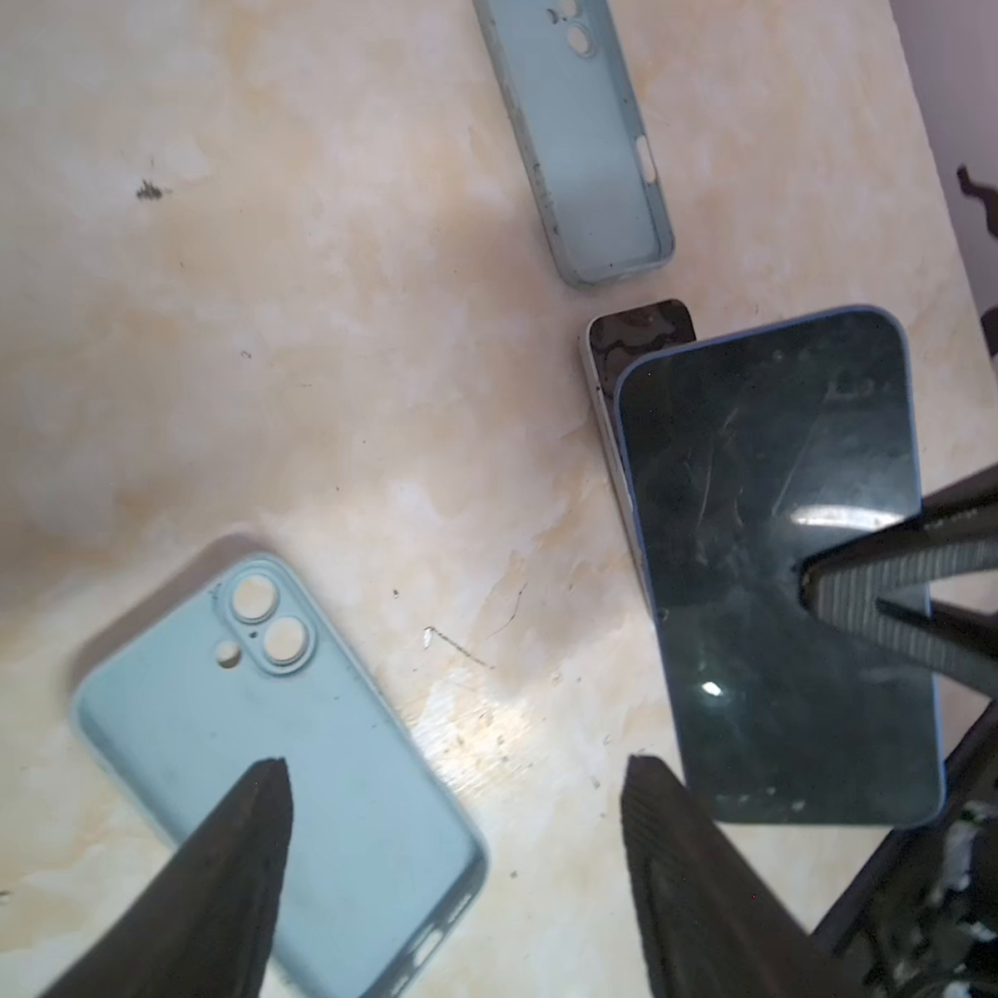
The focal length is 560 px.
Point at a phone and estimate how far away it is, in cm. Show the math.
Pixel: (763, 421)
Opposite edges: (756, 330), (805, 823)
Apparent size = sqrt((805 - 756)^2 + (823 - 330)^2) = 495 px
Physical size: about 14.5 cm
Distance from the camera = focal length * physical size / apparent size = 560 * 14.5 / 495 = 16.4 cm
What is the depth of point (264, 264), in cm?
20.8
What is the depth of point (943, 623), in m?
0.153
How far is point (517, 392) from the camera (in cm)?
25.2
